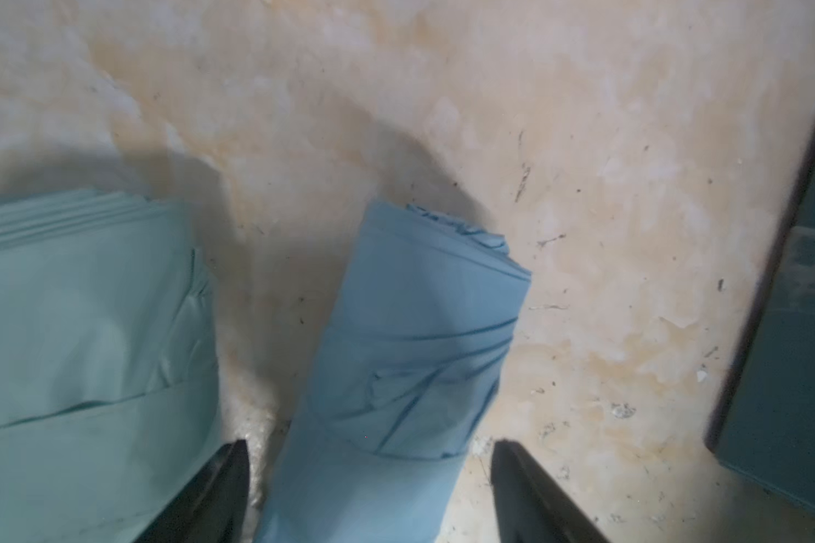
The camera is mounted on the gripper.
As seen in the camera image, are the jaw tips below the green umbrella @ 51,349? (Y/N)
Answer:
Y
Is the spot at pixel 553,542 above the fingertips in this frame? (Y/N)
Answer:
N
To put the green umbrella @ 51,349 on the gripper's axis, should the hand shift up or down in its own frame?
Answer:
up
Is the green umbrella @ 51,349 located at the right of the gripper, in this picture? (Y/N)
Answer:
N
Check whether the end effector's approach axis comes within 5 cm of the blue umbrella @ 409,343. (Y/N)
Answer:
Y
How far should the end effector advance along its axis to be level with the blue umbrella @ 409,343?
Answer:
18 mm
